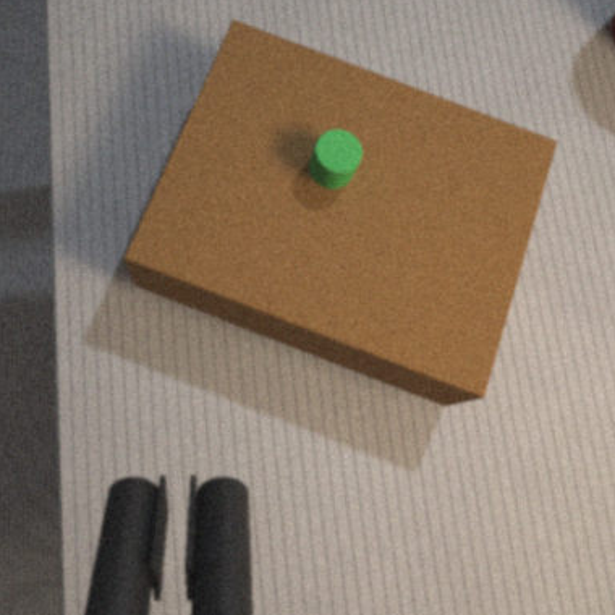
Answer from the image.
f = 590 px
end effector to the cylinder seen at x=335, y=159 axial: 23.3cm
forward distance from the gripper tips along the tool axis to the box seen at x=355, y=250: 21.3cm
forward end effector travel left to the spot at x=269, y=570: 10.9cm
